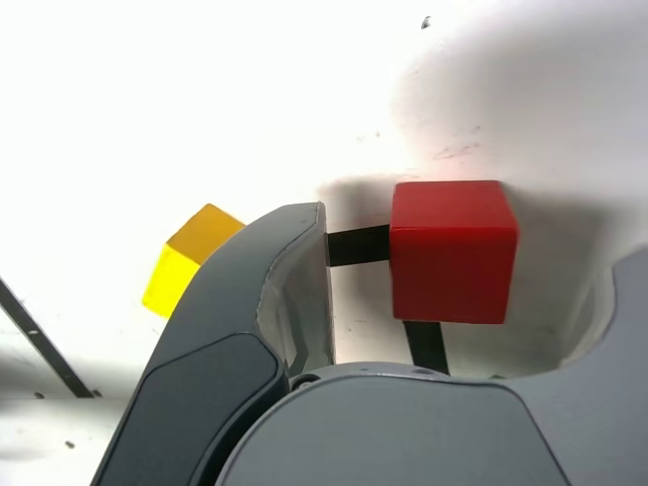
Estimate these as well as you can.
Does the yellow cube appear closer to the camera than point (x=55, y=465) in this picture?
yes
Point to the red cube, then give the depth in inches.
(x=452, y=251), 5 inches
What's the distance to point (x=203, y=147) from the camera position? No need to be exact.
About 7 inches.
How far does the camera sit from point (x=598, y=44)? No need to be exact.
The camera is 5 inches from point (x=598, y=44).
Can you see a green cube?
no
